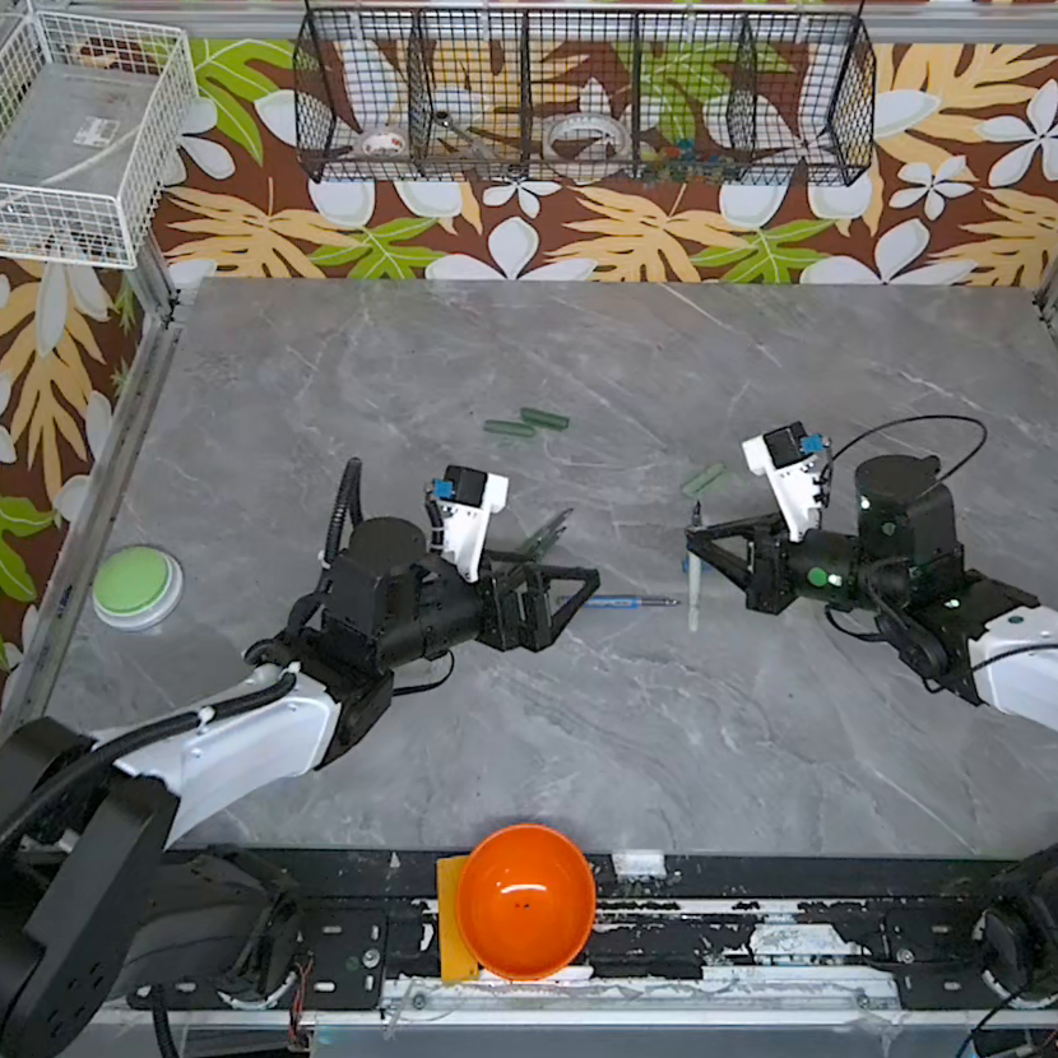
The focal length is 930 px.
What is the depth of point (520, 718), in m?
0.88
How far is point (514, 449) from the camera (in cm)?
108.4
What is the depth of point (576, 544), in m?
1.00
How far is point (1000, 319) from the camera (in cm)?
121.8
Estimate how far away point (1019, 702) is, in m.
0.60
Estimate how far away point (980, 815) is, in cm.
83.1
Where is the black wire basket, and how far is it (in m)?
(423, 84), 0.985 m
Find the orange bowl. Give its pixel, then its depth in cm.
(528, 901), 77.8 cm
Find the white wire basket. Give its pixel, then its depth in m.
(56, 137), 0.871 m
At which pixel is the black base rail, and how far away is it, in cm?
(884, 928), 76.7 cm
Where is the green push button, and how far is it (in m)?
(135, 586), 0.957 m
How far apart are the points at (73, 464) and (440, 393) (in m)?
0.43
